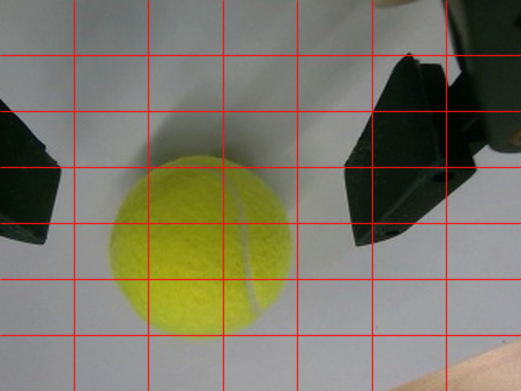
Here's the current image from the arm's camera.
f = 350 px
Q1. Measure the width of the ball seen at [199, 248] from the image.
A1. 62 millimeters

